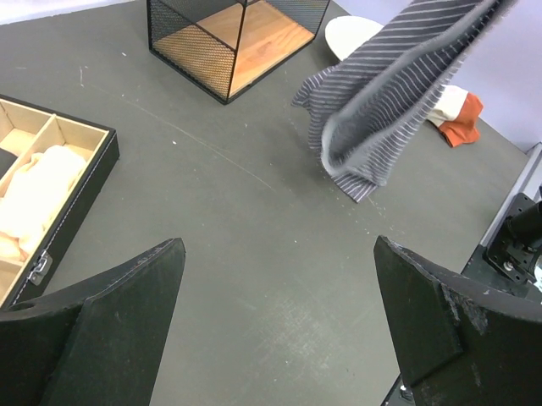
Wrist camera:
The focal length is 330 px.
Is the tool tip left of the striped cloth @ column 369, row 101? (Y/N)
Y.
find the forward offset of the striped cloth @ column 369, row 101 from the fingertips along the gripper's axis
0.221 metres.
How far the fingers are from the beige cloth @ column 36, row 192?
0.280 metres.
